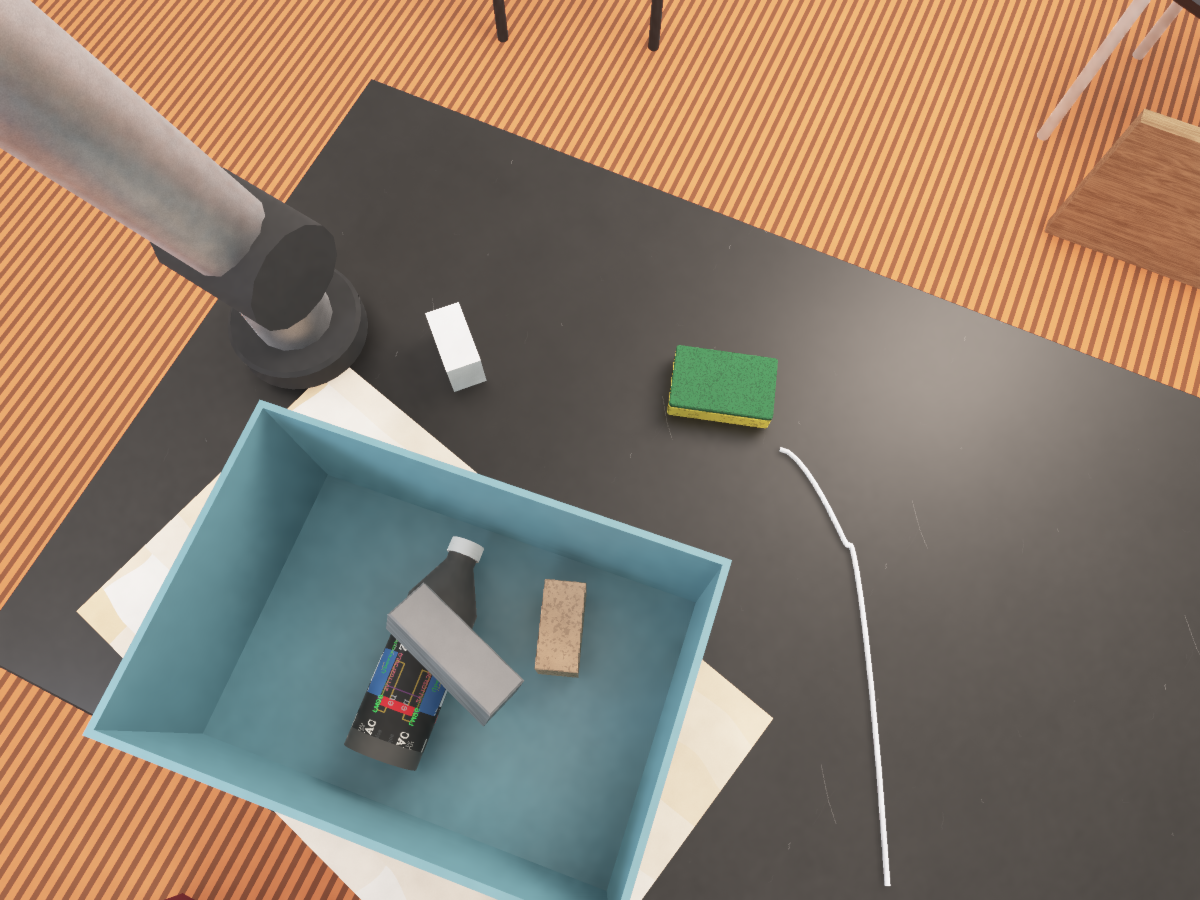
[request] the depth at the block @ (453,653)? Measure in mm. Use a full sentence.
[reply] The camera's distance to the block @ (453,653) comes out to 644 millimetres.
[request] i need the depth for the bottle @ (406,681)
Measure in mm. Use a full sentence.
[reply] The distance from the camera to the bottle @ (406,681) is 676 millimetres.
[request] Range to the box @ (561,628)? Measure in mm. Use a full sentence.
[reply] Looking through the camera, the box @ (561,628) is about 702 millimetres away.
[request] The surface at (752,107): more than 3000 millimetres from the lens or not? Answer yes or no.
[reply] no
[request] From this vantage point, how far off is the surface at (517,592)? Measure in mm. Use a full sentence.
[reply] Along the camera's viewing axis, the surface at (517,592) is 763 millimetres out.
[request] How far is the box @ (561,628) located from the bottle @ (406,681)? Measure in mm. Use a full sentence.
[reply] As the crow flies, the box @ (561,628) to the bottle @ (406,681) is 132 millimetres.
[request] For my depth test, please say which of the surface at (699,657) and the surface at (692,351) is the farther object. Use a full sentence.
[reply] Between the surface at (692,351) and the surface at (699,657), the one that lies farther from the camera is the surface at (692,351).
